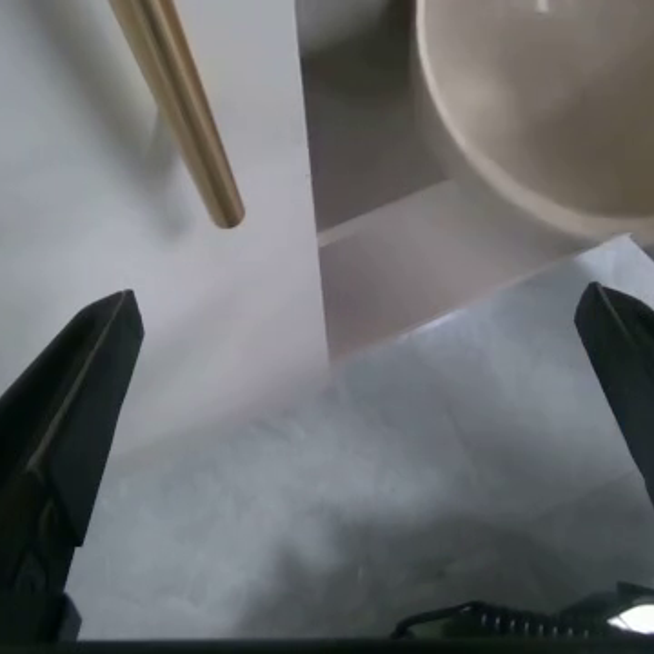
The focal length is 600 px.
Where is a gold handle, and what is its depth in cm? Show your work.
Pixel: (193, 106)
Edges: (163, 118), (206, 97)
Span in pixels = √((206 - 163)² + (118 - 97)²) = 48 px
True span ≈ 1.1 cm
Depth = focal length × true span / span in pixels = 600 × 1.1 / 48 = 13.8 cm
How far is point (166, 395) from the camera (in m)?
0.407
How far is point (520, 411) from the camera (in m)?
0.681
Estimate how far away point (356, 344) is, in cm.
58.6
